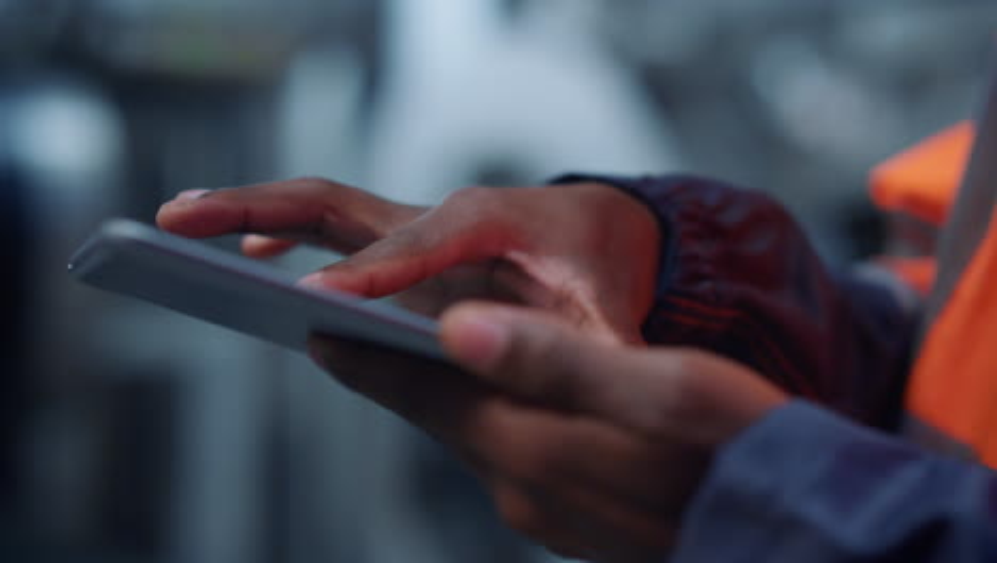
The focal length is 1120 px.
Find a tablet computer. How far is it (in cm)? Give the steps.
Pixel: (239, 293)
Opposite edges: (77, 250), (439, 348)
Apparent span = sqrt((439 - 77)^2 + (348 - 250)^2) = 375 px
True span: about 13.5 cm
Distance = focal length * true span / apparent span = 1120 * 13.5 / 375 = 40.3 cm
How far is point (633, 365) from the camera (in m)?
0.395
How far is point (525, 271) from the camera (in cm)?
56.5
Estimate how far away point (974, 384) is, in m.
0.583
